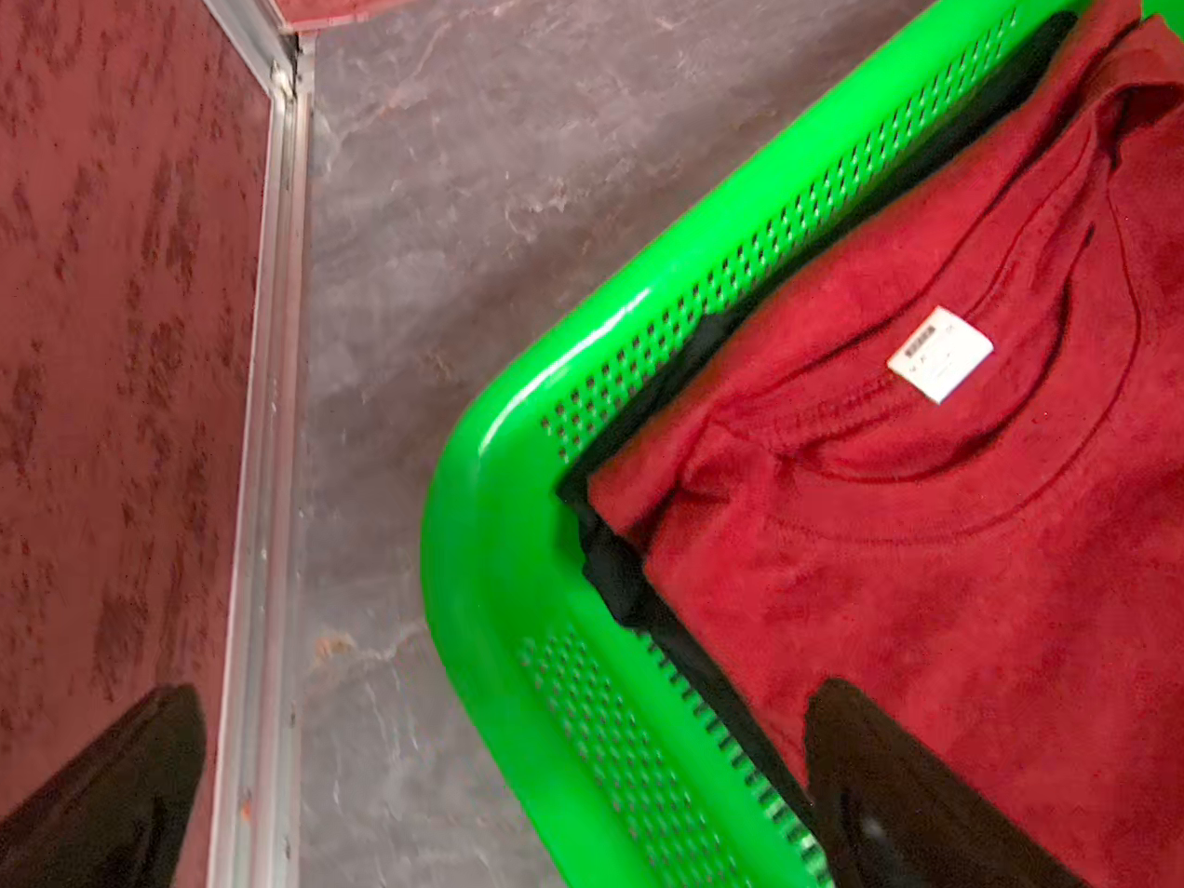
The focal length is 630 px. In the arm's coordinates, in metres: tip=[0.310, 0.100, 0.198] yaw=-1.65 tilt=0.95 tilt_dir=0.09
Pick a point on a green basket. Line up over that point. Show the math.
Green basket: pixel (484, 574)
Going straight down, the gripper lands at: (592, 696)
Error right in the picture ~ -0.029 m
Error up in the picture ~ 0.034 m
Picture right, in the arm's axes = (cos(yaw), sin(yaw)) = (cos(-1.65), sin(-1.65)) = (-0.079, -0.997)
Picture up, in the arm's axes = (-sin(yaw), cos(yaw)) = (0.997, -0.079)
Move = error right * picture right + error up * picture up = -0.029 * (-0.079, -0.997) + 0.034 * (0.997, -0.079) = (0.036, 0.026) m
Goal = tip + move = (0.310, 0.100) + (0.036, 0.026) = (0.346, 0.126) m
Length of the move = sqrt(0.036**2 + 0.026**2) = 0.044 m
Lined up before the move (within 0.02 m)? 0.044 >= 0.02, so no
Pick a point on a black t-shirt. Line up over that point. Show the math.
Black t-shirt: pixel (619, 574)
Going straight down, the gripper lands at: (592, 696)
Error right in the picture ~ 0.012 m
Error up in the picture ~ 0.038 m
Picture right, in the arm's axes = (cos(yaw), sin(yaw)) = (cos(-1.65), sin(-1.65)) = (-0.079, -0.997)
Picture up, in the arm's axes = (-sin(yaw), cos(yaw)) = (0.997, -0.079)
Move = error right * picture right + error up * picture up = 0.012 * (-0.079, -0.997) + 0.038 * (0.997, -0.079) = (0.037, -0.015) m
Goal = tip + move = (0.310, 0.100) + (0.037, -0.015) = (0.347, 0.085) m
Length of the move = sqrt(0.037**2 + (-0.015)**2) = 0.040 m
Lined up before the move (within 0.02 m)? 0.040 >= 0.02, so no
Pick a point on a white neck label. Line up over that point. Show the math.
White neck label: pixel (938, 355)
Going straight down, the gripper lands at: (592, 696)
Error right in the picture ~ 0.129 m
Error up in the picture ~ 0.101 m
Picture right, in the arm's axes = (cos(yaw), sin(yaw)) = (cos(-1.65), sin(-1.65)) = (-0.079, -0.997)
Picture up, in the arm's axes = (-sin(yaw), cos(yaw)) = (0.997, -0.079)
Move = error right * picture right + error up * picture up = 0.129 * (-0.079, -0.997) + 0.101 * (0.997, -0.079) = (0.091, -0.137) m
Goal = tip + move = (0.310, 0.100) + (0.091, -0.137) = (0.401, -0.037) m
Length of the move = sqrt(0.091**2 + (-0.137)**2) = 0.164 m
Lined up before the move (within 0.02 m)? 0.164 >= 0.02, so no
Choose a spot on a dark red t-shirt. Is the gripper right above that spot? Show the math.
Dark red t-shirt: pixel (1061, 574)
Going straight down, the gripper lands at: (592, 696)
Error right in the picture ~ 0.150 m
Error up in the picture ~ 0.032 m
Picture right, in the arm's axes = (cos(yaw), sin(yaw)) = (cos(-1.65), sin(-1.65)) = (-0.079, -0.997)
Picture up, in the arm's axes = (-sin(yaw), cos(yaw)) = (0.997, -0.079)
Move = error right * picture right + error up * picture up = 0.150 * (-0.079, -0.997) + 0.032 * (0.997, -0.079) = (0.020, -0.152) m
Goal = tip + move = (0.310, 0.100) + (0.020, -0.152) = (0.330, -0.052) m
Length of the move = sqrt(0.020**2 + (-0.152)**2) = 0.153 m
Lined up (within 0.02 m)? 0.153 >= 0.02, so no
